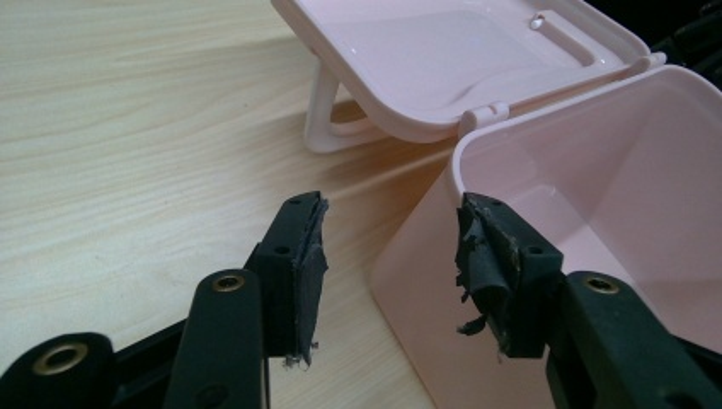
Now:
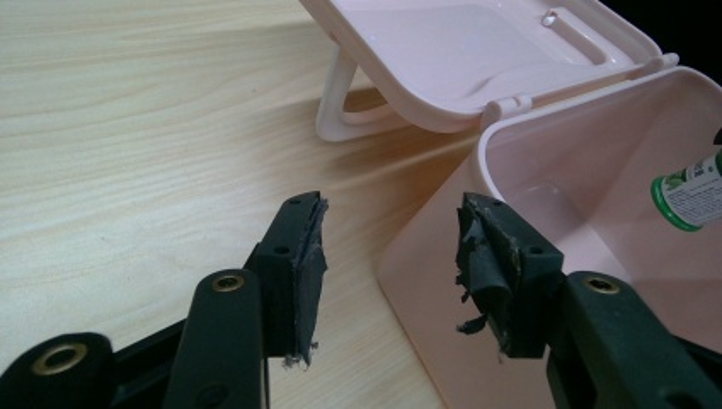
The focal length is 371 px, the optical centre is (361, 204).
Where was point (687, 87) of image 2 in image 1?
[677, 85]
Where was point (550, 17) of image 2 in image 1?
[538, 21]
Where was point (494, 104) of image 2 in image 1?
[470, 114]
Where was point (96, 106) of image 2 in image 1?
[91, 128]
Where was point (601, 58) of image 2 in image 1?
[590, 60]
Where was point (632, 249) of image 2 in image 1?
[633, 250]
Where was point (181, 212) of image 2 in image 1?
[174, 228]
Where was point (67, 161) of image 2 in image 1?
[62, 182]
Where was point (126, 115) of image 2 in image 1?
[120, 135]
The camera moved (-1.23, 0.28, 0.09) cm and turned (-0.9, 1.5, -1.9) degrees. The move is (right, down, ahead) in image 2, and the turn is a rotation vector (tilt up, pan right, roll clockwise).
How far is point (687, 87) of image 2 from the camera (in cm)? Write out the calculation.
Match in image 1: (677, 85)
Lens distortion: small
With the camera's turn undone = (677, 85) rotated by (0.9, -1.5, 1.9) degrees = (666, 91)
Parallax in x = 666 - 687 = -21 px
Pixels from centre = 666 - 361 = 305 px
Depth = (focal length * move right - pixels from centre * move ahead) / parallax = (371 * (-1.23) - 305 * 0.09) / (-21) = (-456.33 - 27.45) / (-21) = -483.78 / (-21) = 23.0 cm
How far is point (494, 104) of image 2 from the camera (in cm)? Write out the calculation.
Match in image 1: (470, 114)
Lens distortion: small
With the camera's turn undone = (470, 114) rotated by (0.9, -1.5, 1.9) degrees = (463, 112)
Parallax in x = 463 - 494 = -31 px
Pixels from centre = 463 - 361 = 102 px
Depth = (focal length * move right - pixels from centre * move ahead) / parallax = (371 * (-1.23) - 102 * 0.09) / (-31) = (-456.33 - 9.18) / (-31) = -465.51 / (-31) = 15.0 cm
